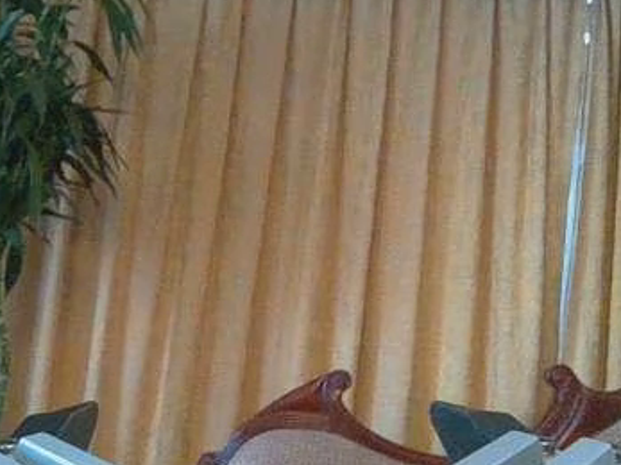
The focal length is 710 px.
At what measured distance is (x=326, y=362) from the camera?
2350mm

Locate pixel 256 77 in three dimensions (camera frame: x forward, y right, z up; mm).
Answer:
(2497, -193, 546)

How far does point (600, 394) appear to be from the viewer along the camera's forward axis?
6.002 feet

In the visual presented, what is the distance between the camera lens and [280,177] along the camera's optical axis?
8.037 ft

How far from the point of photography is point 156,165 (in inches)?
96.97

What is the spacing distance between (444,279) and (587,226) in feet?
1.587

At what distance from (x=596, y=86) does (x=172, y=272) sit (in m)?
1.549

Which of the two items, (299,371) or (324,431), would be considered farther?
(299,371)

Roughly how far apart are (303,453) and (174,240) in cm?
97.4

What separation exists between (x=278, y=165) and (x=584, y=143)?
100.7cm

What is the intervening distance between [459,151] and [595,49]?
56.2cm

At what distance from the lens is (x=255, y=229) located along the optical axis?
2.429 m

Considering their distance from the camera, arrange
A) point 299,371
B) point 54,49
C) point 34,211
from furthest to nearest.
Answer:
point 299,371 → point 54,49 → point 34,211

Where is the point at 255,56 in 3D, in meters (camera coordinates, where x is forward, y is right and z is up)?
(2.508, -0.200, 0.624)

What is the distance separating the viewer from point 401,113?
2459 mm

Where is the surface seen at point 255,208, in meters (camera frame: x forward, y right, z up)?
(2.440, -0.195, 0.083)

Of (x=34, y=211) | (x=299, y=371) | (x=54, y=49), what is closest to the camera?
(x=34, y=211)

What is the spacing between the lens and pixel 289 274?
2397 millimetres

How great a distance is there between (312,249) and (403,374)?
20.04 inches

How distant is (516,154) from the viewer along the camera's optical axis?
2.431 m

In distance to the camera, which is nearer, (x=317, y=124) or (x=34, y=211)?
(x=34, y=211)

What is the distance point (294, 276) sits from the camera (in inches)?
94.20
